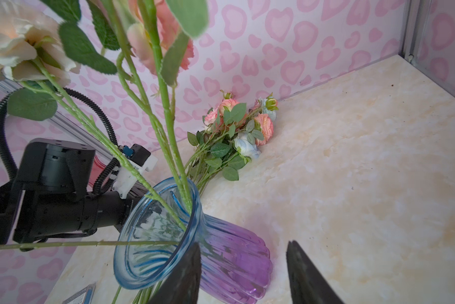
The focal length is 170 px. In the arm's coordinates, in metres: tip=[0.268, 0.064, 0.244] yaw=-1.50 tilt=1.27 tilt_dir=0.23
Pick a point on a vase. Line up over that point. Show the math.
Vase: pixel (234, 252)
Where the gripper would land: (315, 297)
Gap right in the picture ≈ -0.069 m
Gap up in the picture ≈ 0.038 m
Picture right, in the arm's axes = (cos(yaw), sin(yaw)) = (cos(-1.50), sin(-1.50)) = (0.071, -0.997)
Picture up, in the arm's axes = (-sin(yaw), cos(yaw)) = (0.997, 0.071)
Move = gap right × picture right + gap up × picture up = -0.069 × (0.071, -0.997) + 0.038 × (0.997, 0.071) = (0.033, 0.071) m
Goal = tip + move = (0.268, 0.064) + (0.033, 0.071) = (0.301, 0.135) m
Length of the move = √(0.033² + 0.071²) = 0.078 m
Already lined up (within 0.02 m)? 0.078 ≥ 0.02, so no
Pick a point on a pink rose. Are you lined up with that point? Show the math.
Pink rose: pixel (263, 120)
Where the gripper would land: (315, 297)
Gap right in the picture ≈ -0.022 m
Gap up in the picture ≈ 0.344 m
Picture right, in the arm's axes = (cos(yaw), sin(yaw)) = (cos(-1.50), sin(-1.50)) = (0.071, -0.997)
Picture up, in the arm's axes = (-sin(yaw), cos(yaw)) = (0.997, 0.071)
Move = gap right × picture right + gap up × picture up = -0.022 × (0.071, -0.997) + 0.344 × (0.997, 0.071) = (0.341, 0.046) m
Goal = tip + move = (0.268, 0.064) + (0.341, 0.046) = (0.609, 0.110) m
Length of the move = √(0.341² + 0.046²) = 0.344 m
Lined up (within 0.02 m)? 0.344 ≥ 0.02, so no
